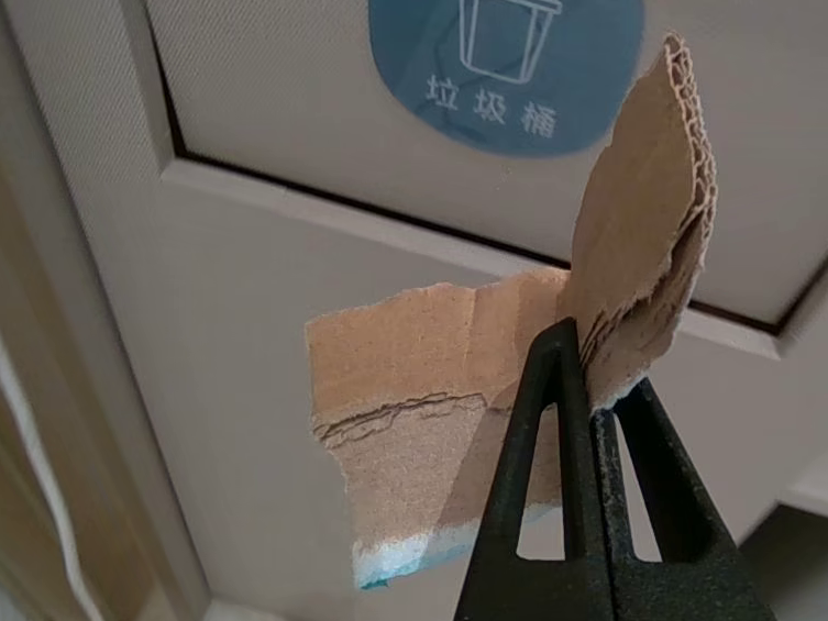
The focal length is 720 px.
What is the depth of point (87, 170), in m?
0.335
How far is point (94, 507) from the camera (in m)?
0.537
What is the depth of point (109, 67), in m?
0.286
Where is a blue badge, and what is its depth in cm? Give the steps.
Pixel: (504, 46)
Endpoints: (376, 64), (635, 64)
Span in pixels = 635 - 376 = 259 px
Actual span ≈ 9.5 cm
Distance from the camera = focal length · actual span / span in pixels = 720 · 9.5 / 259 = 26.4 cm
